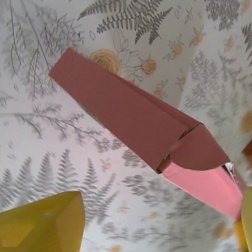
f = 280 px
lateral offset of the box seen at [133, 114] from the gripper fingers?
From here, 1.6 centimeters left.
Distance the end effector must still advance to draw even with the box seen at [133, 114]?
About 7.3 centimeters.
